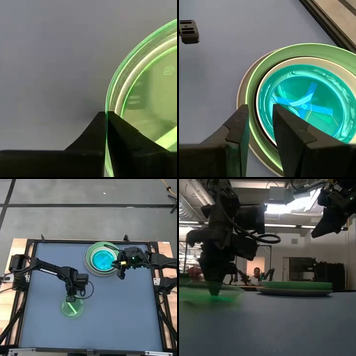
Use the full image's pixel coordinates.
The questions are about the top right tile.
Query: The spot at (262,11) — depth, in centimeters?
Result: 45.6 centimeters
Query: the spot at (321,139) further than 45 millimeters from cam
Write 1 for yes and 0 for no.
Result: 1
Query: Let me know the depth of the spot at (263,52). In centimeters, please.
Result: 37.7 centimeters
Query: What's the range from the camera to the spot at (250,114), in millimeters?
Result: 270 millimeters
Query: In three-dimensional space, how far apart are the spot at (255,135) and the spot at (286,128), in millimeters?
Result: 185 millimeters
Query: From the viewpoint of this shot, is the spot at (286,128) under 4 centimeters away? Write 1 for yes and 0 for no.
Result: 0
